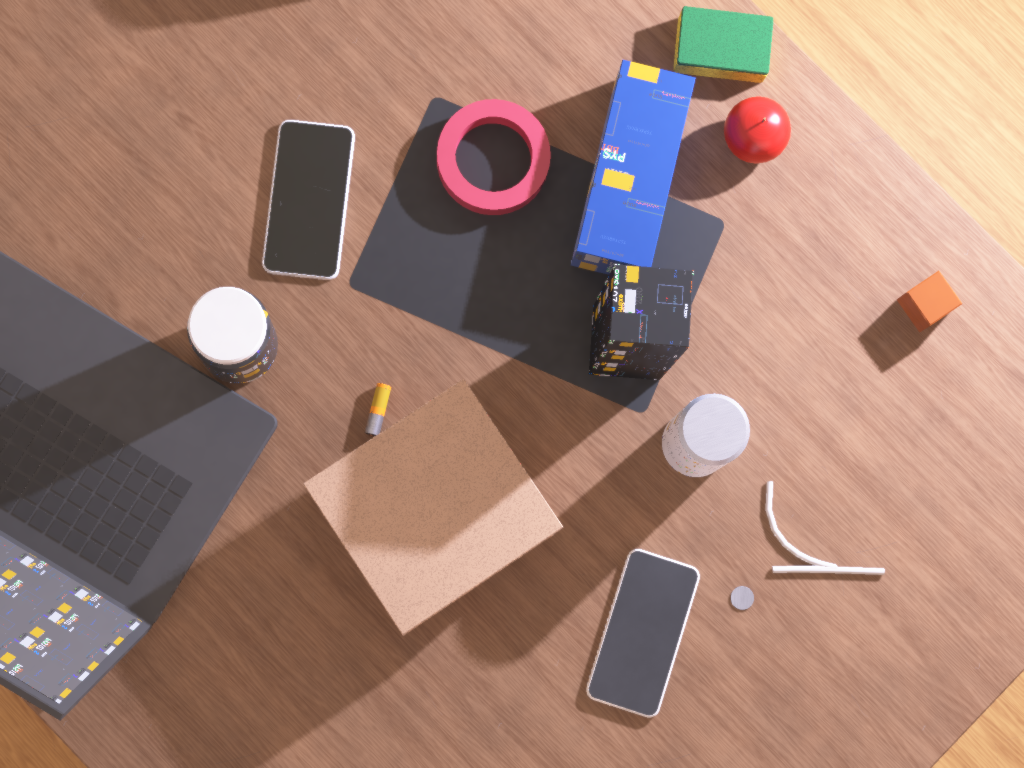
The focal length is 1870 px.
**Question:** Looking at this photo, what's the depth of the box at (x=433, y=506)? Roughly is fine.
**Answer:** ~6ft

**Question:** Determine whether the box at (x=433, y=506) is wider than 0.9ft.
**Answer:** no

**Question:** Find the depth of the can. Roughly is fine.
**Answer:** ~6ft

